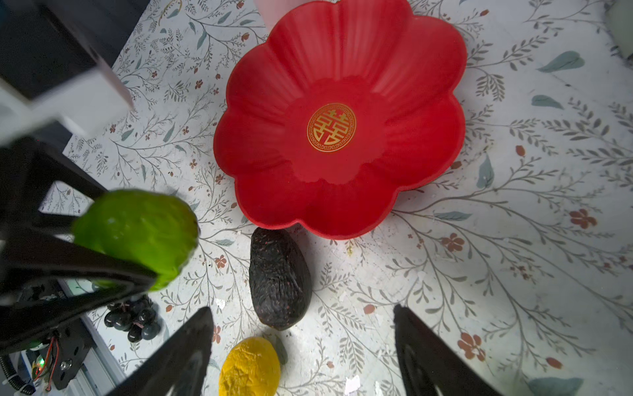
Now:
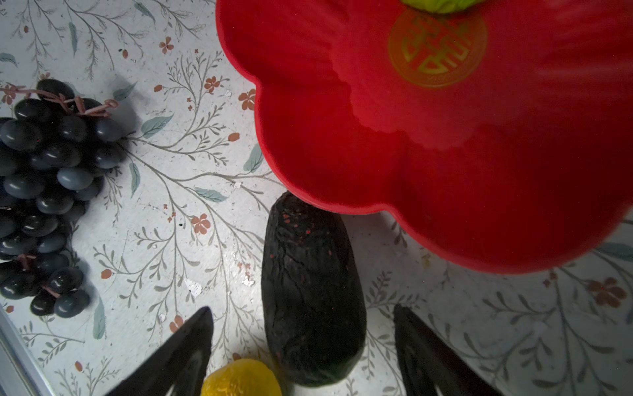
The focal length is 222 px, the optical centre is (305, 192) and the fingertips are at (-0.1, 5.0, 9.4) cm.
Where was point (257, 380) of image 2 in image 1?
[258, 343]
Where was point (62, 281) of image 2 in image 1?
[145, 316]
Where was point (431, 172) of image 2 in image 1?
[337, 197]
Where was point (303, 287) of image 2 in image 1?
[265, 271]
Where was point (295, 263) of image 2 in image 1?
[261, 259]
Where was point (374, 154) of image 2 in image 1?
[305, 195]
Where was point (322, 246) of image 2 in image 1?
[273, 248]
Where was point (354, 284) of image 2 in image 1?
[292, 264]
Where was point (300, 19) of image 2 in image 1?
[257, 134]
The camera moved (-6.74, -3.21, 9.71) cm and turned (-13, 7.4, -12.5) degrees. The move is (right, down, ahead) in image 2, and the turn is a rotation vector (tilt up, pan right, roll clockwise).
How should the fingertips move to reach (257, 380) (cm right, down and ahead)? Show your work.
In image 1: (258, 343)
Lens distortion: small
Without the rotation = (258, 343) rotated by (13, -7.4, 12.5) degrees = (210, 268)
Parallax in y = 268 - 380 = -112 px
Pixels from centre = 268 - 192 = 76 px
Depth = (focal length * move down - pixels from centre * move ahead) / parallax = (222 * (-3.21) - 76 * 9.71) / (-112) = (-712.62 - 737.96) / (-112) = -1450.58 / (-112) = 13.0 cm
Right of the camera ≈ -2.7 cm
Down from the camera ≈ 10.4 cm
From the fingertips = (right, down, depth) - fingertips = (-2.7, 10.4, 13.0) - (-0.1, 5.0, 9.4) = (-2.6, 5.4, 3.6) cm
Between the fingers? no
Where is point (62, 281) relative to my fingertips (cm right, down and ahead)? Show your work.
In image 1: (145, 316)
Lens distortion: small, but non-square pixels can throw off triangulation
Depth by eye ≈ 17.1 cm
Right of the camera ≈ -18.7 cm
Down from the camera ≈ 6.4 cm
From the fingertips = (right, down, depth) - fingertips = (-18.7, 6.4, 17.1) - (-0.1, 5.0, 9.4) = (-18.6, 1.4, 7.7) cm
Between the fingers? no
